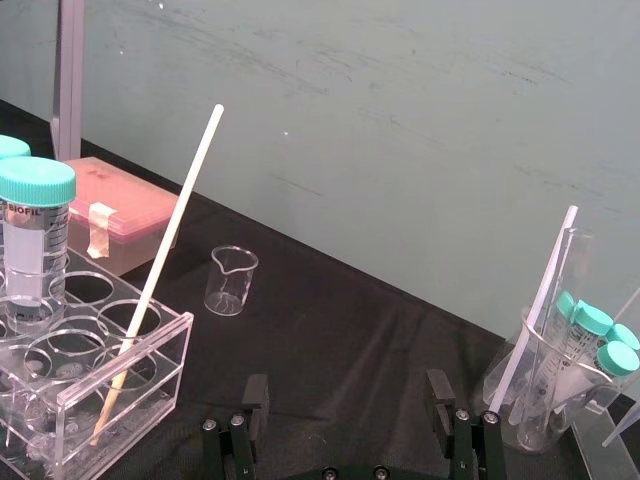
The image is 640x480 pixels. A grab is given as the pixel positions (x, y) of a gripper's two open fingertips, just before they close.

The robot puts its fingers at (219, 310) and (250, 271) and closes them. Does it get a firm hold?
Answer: No

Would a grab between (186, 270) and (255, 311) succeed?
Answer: Yes

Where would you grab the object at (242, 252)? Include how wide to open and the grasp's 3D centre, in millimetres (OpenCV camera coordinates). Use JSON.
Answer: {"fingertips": [[192, 277], [261, 293]], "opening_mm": 60, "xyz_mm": [-83, 34, 342]}

